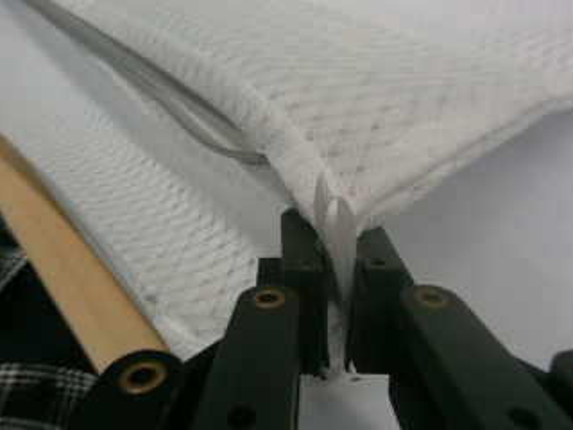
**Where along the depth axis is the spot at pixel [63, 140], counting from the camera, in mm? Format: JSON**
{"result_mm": 223}

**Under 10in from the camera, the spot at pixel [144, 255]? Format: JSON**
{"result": true}

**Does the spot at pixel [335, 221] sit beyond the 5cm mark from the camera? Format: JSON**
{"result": true}

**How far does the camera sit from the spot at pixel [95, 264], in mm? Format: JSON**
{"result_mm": 190}

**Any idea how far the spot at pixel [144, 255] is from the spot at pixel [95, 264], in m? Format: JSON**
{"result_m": 0.035}

